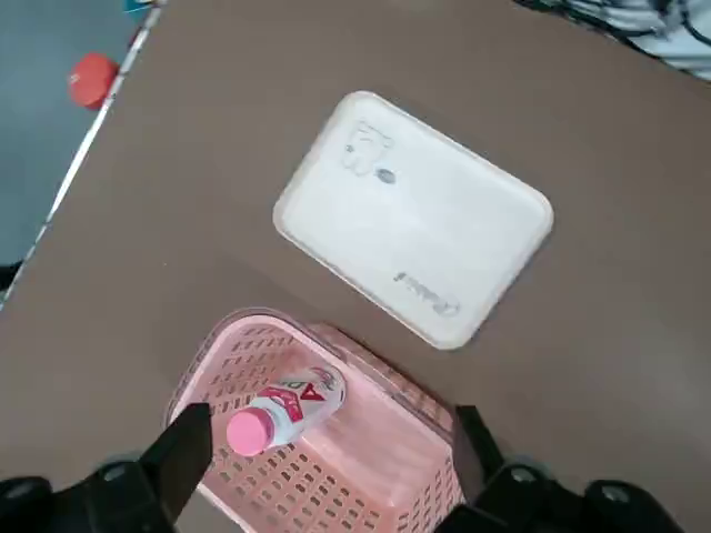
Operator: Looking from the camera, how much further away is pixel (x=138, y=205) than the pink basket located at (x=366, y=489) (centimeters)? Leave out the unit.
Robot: 12
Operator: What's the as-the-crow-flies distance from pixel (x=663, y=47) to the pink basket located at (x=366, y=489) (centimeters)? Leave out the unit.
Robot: 63
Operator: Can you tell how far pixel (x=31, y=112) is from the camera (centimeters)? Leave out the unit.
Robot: 165
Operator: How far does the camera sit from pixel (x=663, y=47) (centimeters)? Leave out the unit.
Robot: 49
